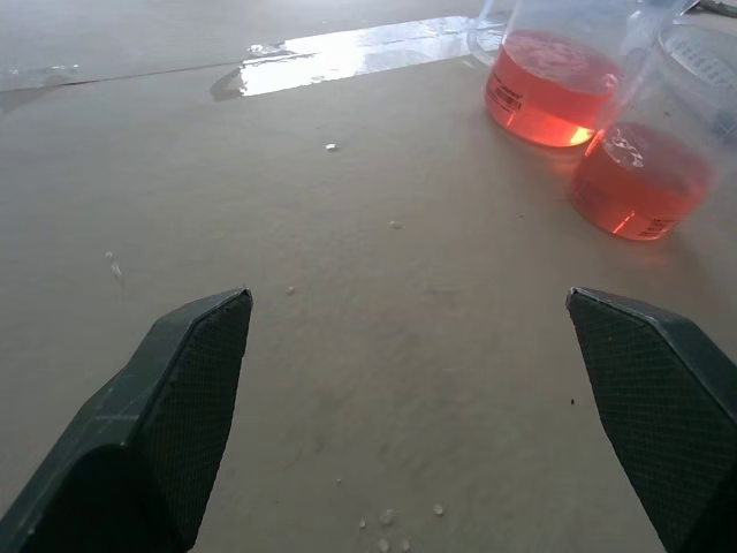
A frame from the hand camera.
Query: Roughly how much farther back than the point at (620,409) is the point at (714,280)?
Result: The gap is 14.3 centimetres.
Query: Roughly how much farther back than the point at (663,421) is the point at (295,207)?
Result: The gap is 13.3 centimetres.
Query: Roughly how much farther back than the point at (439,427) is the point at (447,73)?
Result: The gap is 15.7 centimetres.
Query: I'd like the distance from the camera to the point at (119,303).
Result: I'd say 15.9 centimetres.
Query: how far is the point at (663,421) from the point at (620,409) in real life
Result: About 1.2 centimetres, straight-line.
